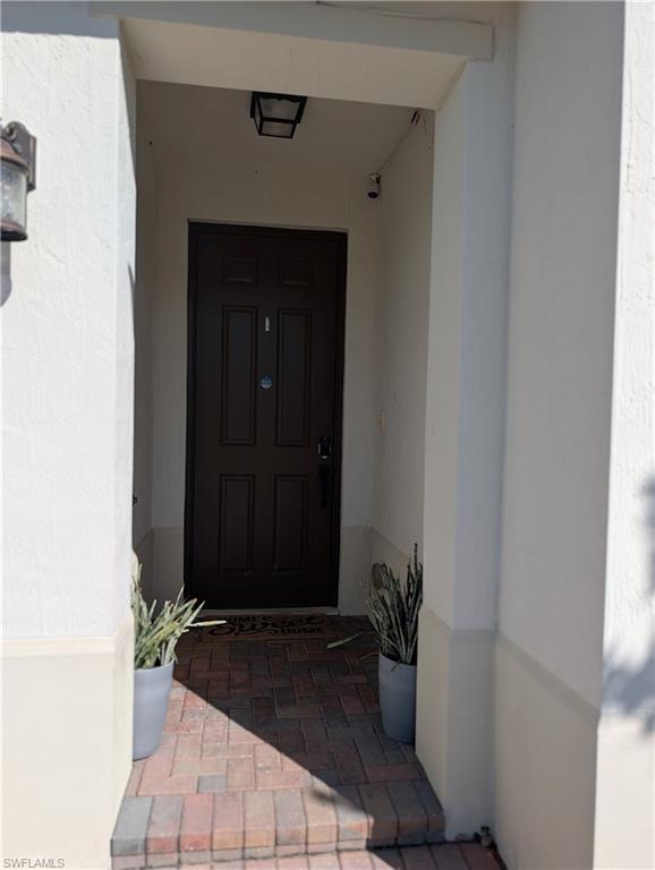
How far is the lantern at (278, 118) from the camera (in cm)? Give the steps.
Edge pixels: (249, 113), (304, 113)
Actual size ≈ 28.0 cm
Size in the image = 304 - 249 = 55 px
Focal length ≈ 600 px
Depth = focal length * actual size / size in the image = 600 * 28.0 / 55 = 305.5 cm
